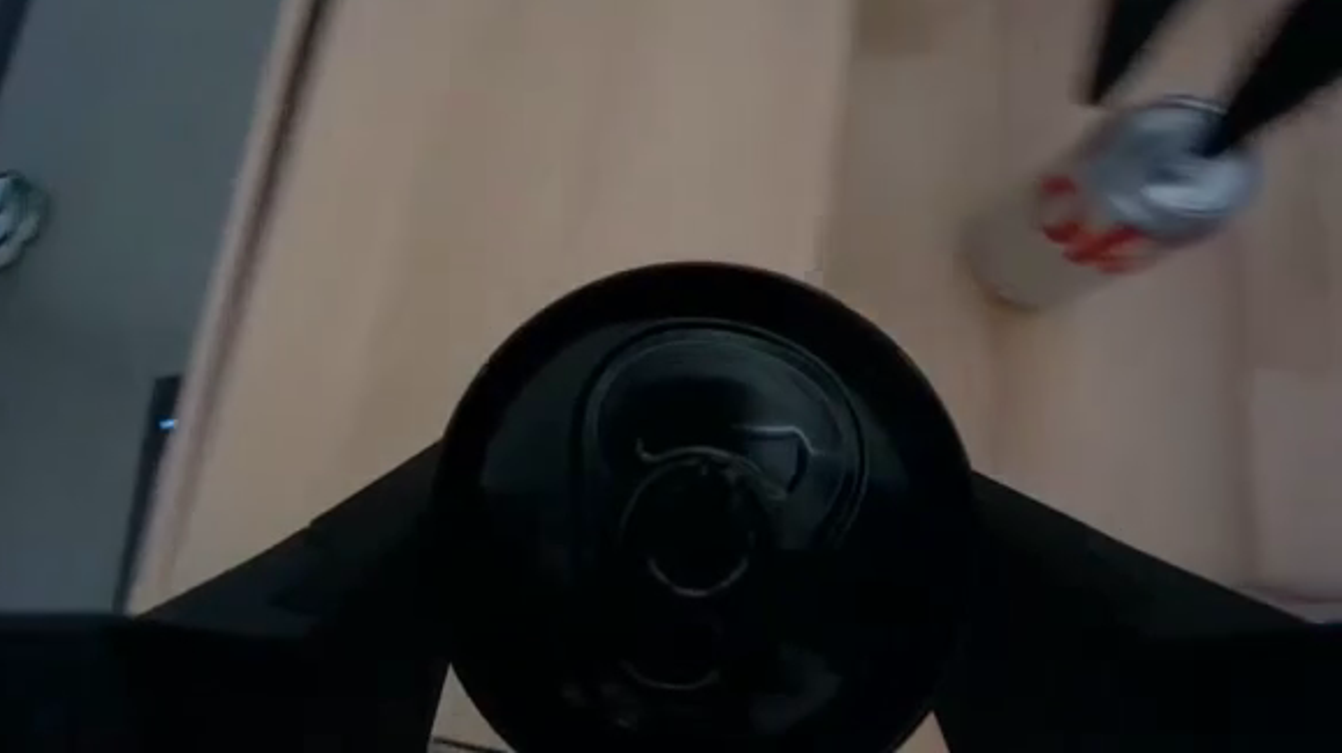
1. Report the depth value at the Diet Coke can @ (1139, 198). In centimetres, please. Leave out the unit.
29.7
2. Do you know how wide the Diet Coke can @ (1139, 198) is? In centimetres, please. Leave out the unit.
5.8
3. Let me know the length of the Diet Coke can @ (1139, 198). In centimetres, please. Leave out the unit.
12.6
